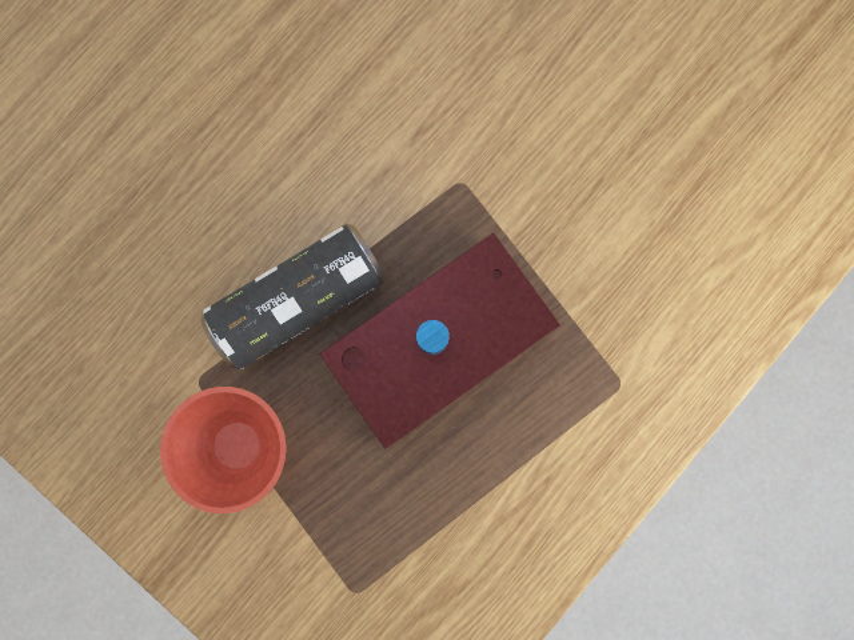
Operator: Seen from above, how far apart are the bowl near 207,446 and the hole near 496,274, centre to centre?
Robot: approx. 9.3 inches
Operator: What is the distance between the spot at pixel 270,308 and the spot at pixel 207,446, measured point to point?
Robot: approx. 4.8 inches
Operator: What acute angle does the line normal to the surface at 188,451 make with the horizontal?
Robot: approx. 32°
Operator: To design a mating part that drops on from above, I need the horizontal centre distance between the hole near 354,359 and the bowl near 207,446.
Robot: approx. 4.5 inches
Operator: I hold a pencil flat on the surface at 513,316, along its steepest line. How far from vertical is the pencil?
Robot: approx. 90°
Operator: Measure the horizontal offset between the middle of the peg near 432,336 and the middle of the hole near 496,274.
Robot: approx. 2.6 inches
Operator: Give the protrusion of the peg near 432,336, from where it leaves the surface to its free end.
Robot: approx. 1.2 inches
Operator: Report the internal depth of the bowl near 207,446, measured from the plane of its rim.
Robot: approx. 1.6 inches
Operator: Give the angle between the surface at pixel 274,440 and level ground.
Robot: approx. 60°
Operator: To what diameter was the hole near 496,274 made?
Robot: approx. 0.3 inches
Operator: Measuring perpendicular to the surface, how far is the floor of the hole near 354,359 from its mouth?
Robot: approx. 0.4 inches
